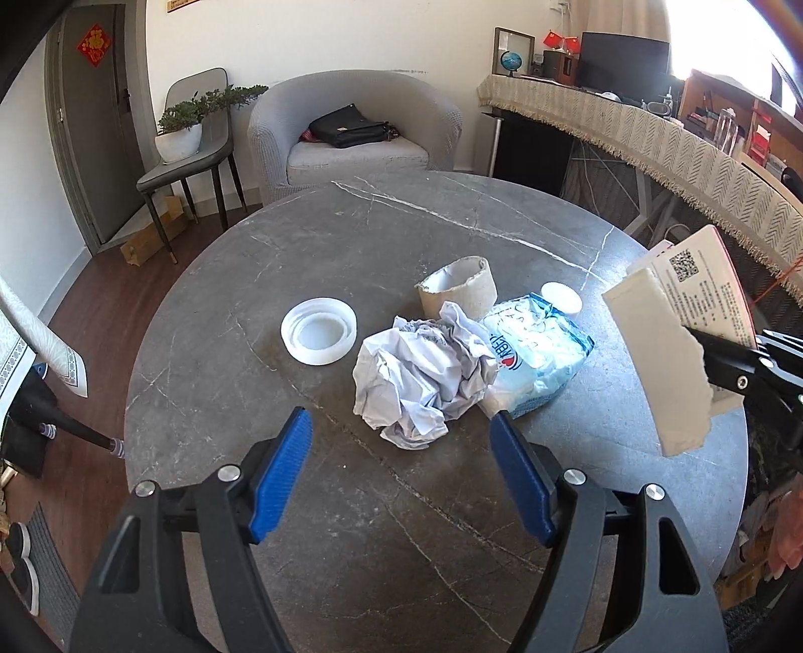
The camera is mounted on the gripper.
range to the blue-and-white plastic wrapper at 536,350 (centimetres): 13.7
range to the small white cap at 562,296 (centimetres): 18.1
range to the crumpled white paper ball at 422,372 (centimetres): 11.7
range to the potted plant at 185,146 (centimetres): 85.7
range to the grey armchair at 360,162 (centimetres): 87.6
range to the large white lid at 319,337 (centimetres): 16.0
